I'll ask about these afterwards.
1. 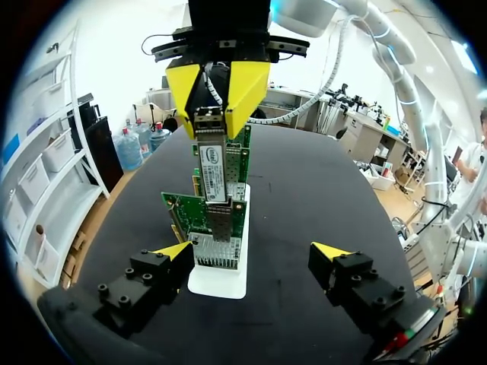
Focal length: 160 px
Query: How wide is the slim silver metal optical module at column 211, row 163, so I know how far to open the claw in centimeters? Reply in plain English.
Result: Approximately 1.5 cm.
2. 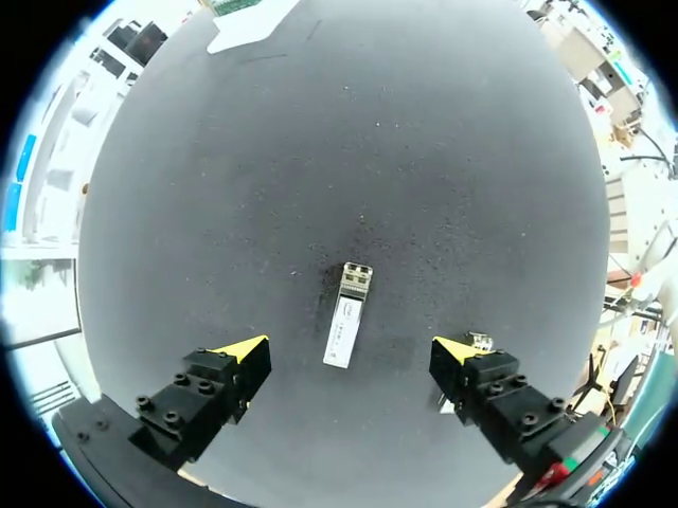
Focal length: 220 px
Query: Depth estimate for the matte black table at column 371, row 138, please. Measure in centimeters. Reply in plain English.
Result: The matte black table at column 371, row 138 sits about 11.9 cm away.
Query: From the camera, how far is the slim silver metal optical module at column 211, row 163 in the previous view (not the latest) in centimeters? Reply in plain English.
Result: That's 8.6 cm.
